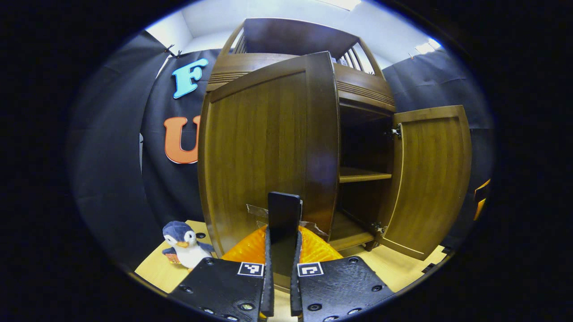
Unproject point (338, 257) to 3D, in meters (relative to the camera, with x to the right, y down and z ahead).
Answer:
(0.038, 0.075, 0.074)

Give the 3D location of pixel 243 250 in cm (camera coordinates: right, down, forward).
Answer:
(-3.2, 7.8, 8.9)

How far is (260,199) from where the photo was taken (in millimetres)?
189

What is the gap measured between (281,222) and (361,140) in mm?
544

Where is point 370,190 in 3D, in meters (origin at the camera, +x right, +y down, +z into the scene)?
(0.330, 0.117, 0.465)

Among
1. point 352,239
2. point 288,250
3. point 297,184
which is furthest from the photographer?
point 352,239

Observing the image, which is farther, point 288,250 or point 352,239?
point 352,239

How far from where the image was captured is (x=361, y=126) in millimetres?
513

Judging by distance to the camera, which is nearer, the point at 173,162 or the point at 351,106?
the point at 351,106

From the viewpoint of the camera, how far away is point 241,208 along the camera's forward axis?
20.4 cm

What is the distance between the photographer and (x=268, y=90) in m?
0.174

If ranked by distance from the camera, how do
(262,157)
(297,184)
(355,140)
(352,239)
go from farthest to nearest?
1. (355,140)
2. (352,239)
3. (262,157)
4. (297,184)

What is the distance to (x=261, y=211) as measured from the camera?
7.37 inches

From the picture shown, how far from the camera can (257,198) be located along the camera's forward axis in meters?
0.191

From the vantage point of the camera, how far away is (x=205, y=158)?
0.809ft

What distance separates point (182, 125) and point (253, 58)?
602mm

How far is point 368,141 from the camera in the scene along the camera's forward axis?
481 mm

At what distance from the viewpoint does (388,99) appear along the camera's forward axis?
32.0 cm

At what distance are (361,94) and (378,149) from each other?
225mm

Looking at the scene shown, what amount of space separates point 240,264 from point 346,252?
1.836ft

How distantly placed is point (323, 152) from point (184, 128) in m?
0.786

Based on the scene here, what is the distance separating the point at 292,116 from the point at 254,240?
154 mm

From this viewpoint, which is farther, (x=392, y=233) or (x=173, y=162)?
(x=173, y=162)
